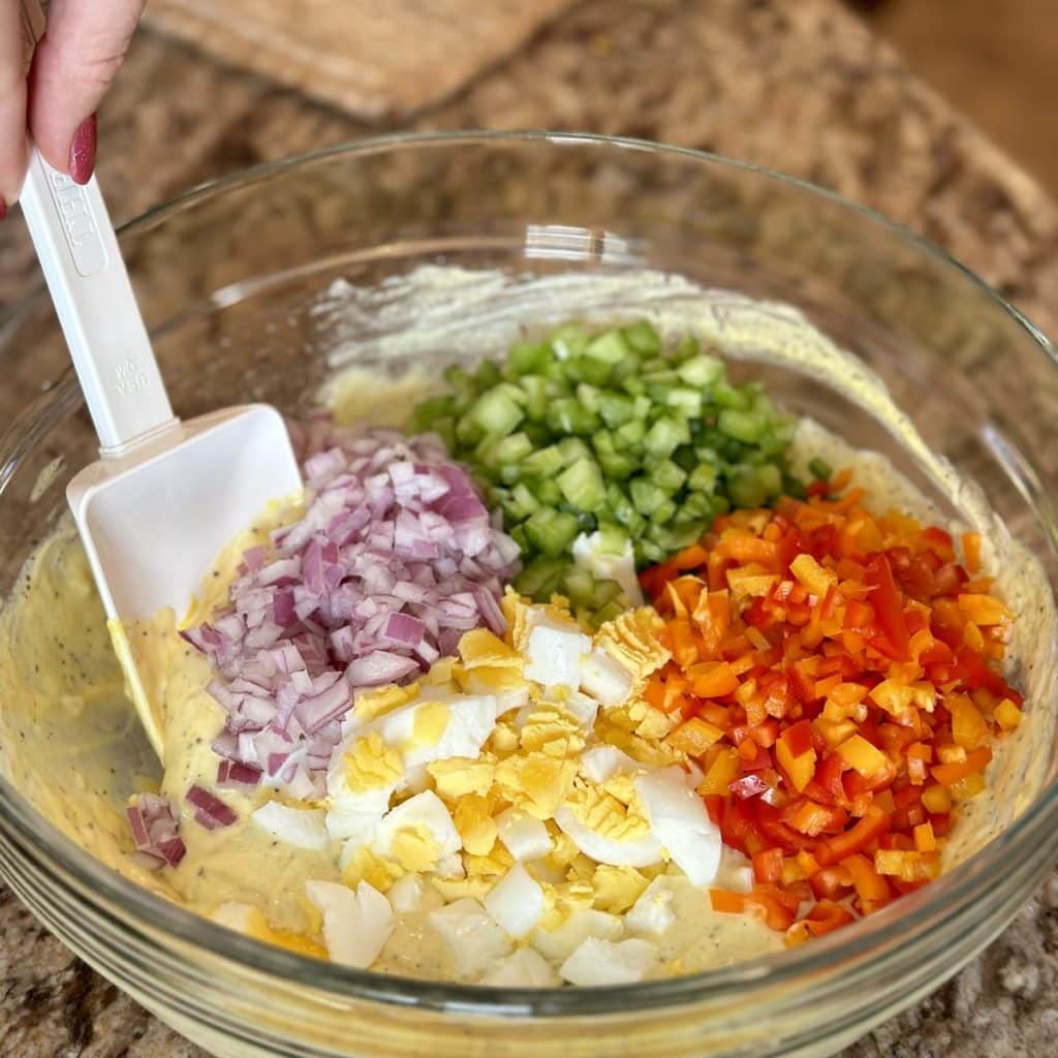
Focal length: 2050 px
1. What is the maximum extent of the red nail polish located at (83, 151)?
0.6in
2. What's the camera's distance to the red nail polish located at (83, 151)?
17.8in
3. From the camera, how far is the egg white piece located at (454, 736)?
17.9in
